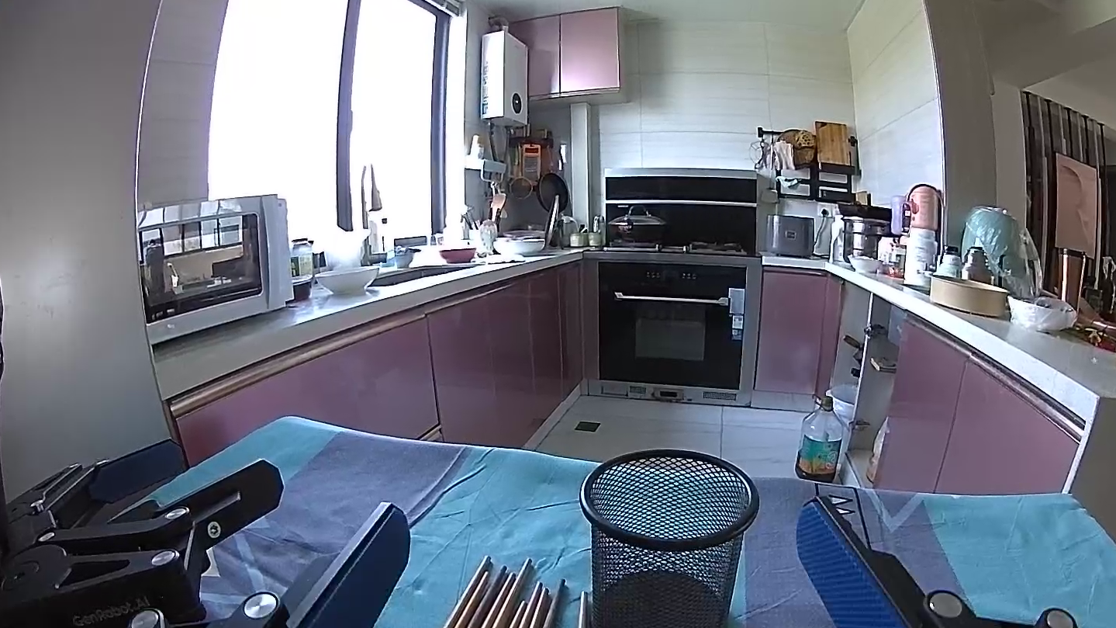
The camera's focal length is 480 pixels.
Which one is closer up, the oven at x=676, y=322 or the microwave at x=215, y=262? Answer in a sentence. Answer: Of the oven at x=676, y=322 and the microwave at x=215, y=262, the lower depth value goes to the microwave.
How far are the microwave at x=215, y=262 and the oven at x=676, y=322 from each other? A rough figure will do. Answer in a sentence. Answer: As the crow flies, the microwave at x=215, y=262 to the oven at x=676, y=322 is 1.9 m.
What's the oven at x=676, y=322's width? A rough figure will do. Answer in a sentence. Answer: Edge to edge, the oven at x=676, y=322 spans 0.8 m.
